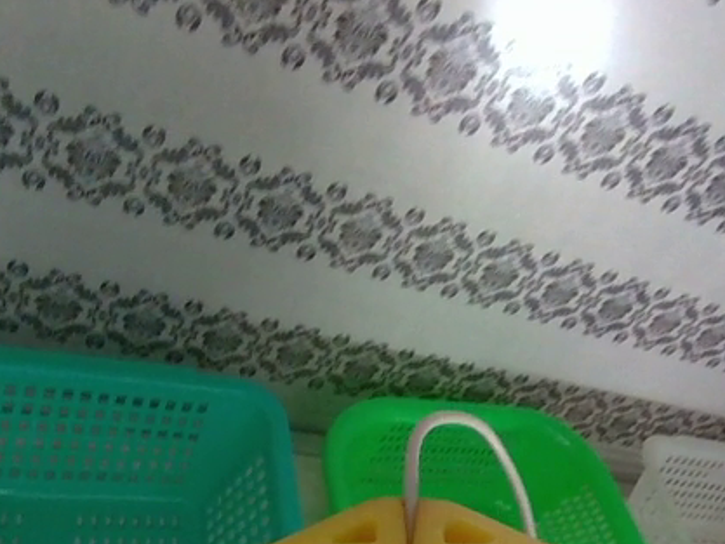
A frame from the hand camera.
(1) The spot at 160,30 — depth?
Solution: 37.8 cm.
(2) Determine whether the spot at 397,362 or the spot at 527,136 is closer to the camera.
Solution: The spot at 527,136.
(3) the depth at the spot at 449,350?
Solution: 58.3 cm.
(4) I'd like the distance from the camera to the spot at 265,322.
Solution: 53.7 cm.
